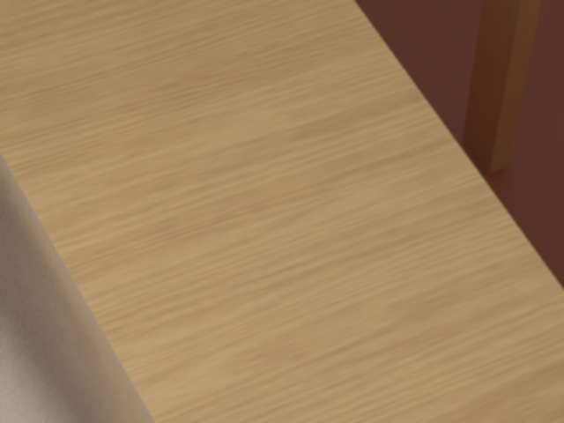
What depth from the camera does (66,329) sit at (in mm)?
355

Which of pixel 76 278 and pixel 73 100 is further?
pixel 73 100

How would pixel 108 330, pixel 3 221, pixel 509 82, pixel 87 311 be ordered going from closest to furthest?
pixel 3 221, pixel 87 311, pixel 108 330, pixel 509 82

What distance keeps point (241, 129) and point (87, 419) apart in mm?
544

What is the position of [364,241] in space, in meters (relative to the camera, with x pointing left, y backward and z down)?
(-0.059, -0.835, 0.021)

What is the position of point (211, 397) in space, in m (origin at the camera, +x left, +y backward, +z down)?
(0.045, -0.756, 0.120)

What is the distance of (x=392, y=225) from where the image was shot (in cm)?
84.4

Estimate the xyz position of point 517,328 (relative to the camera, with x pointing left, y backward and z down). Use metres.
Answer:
(-0.158, -0.786, 0.078)

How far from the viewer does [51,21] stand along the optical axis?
98.9cm

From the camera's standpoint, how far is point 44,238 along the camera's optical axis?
0.347m

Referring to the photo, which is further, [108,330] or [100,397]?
[108,330]

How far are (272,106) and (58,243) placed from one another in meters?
0.204

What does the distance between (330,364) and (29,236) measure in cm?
46.4

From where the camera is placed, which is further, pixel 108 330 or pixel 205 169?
pixel 205 169

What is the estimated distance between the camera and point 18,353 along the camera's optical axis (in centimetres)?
33.3

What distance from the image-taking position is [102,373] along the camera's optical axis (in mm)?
386

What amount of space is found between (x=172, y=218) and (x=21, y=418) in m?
0.505

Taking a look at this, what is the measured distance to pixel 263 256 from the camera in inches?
32.59

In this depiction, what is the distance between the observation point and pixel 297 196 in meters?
0.863

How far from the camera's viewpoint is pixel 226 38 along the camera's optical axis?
973 mm

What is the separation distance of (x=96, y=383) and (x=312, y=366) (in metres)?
0.399

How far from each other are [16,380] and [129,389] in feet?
0.299

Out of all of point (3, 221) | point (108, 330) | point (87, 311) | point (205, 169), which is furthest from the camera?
point (205, 169)
